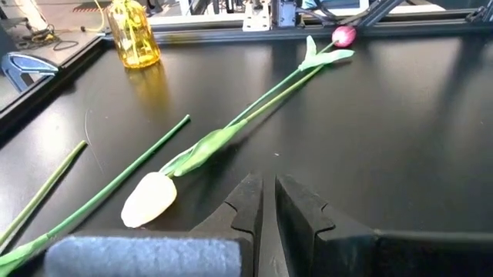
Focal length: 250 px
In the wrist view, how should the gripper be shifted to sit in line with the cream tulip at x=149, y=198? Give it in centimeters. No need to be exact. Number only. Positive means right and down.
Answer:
(-9, 5)
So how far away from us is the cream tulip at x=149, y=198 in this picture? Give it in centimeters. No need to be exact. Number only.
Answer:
19
